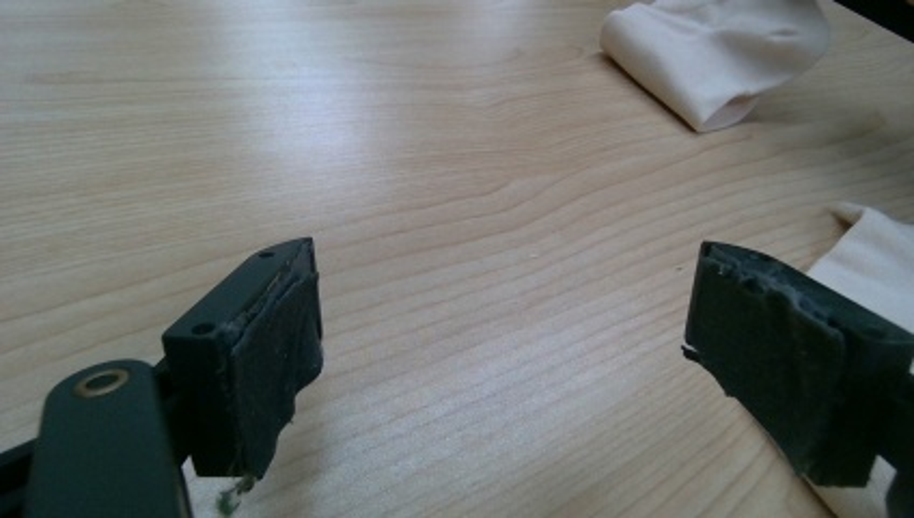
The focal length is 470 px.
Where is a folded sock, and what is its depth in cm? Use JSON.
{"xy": [716, 50], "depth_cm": 25.8}
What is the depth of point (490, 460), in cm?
11.3
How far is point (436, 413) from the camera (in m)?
0.118
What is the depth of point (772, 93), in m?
0.288
